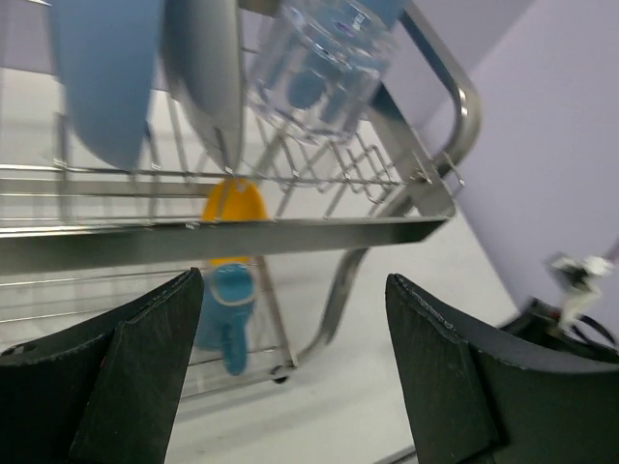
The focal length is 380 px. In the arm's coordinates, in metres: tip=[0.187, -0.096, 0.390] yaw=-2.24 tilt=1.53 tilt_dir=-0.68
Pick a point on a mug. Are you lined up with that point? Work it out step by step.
Mug: at (224, 309)
Going straight down, the gripper lands at: (155, 430)
Offset right in the picture ≈ 0.025 m
Offset up in the picture ≈ 0.092 m
Picture right, in the arm's axes = (cos(yaw), sin(yaw)) = (cos(-2.24), sin(-2.24)) = (-0.620, -0.784)
Picture up, in the arm's axes = (-sin(yaw), cos(yaw)) = (0.784, -0.620)
Move = offset right · picture right + offset up · picture up = 0.025 · (-0.620, -0.784) + 0.092 · (0.784, -0.620) = (0.057, -0.077) m
New position = tip + move = (0.187, -0.096) + (0.057, -0.077) = (0.244, -0.173) m
Distance to move = √(0.057² + (-0.077)²) = 0.096 m
Lined up (within 0.02 m)? 0.096 ≥ 0.02, so no
